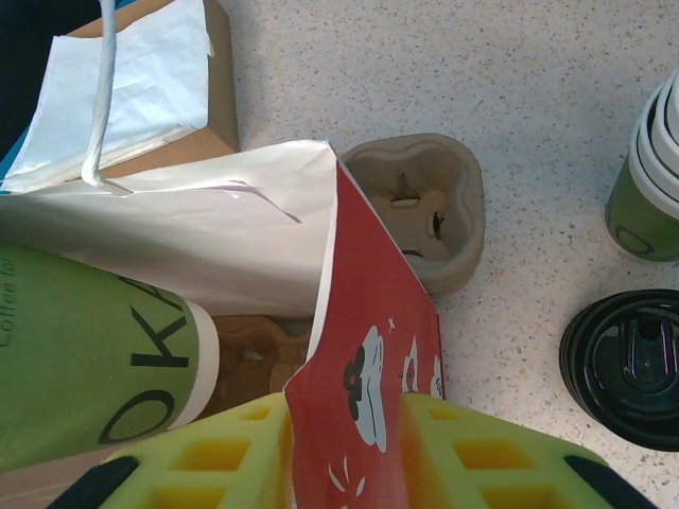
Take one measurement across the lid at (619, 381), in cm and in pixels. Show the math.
True size ≈ 8.5 cm
Endpoints: (619, 294), (619, 435)
Apparent size = 435 − 294 = 141 px
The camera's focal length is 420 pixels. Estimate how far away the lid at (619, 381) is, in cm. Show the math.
Depth = focal length × true size ÷ apparent size = 420 × 8.5 ÷ 141 = 25.3 cm
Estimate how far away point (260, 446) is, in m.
0.066
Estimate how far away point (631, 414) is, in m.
0.245
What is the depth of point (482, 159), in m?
0.360
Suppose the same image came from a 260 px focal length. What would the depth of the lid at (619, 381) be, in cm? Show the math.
Depth = focal length × true size ÷ apparent size = 260 × 8.5 ÷ 141 = 15.7 cm
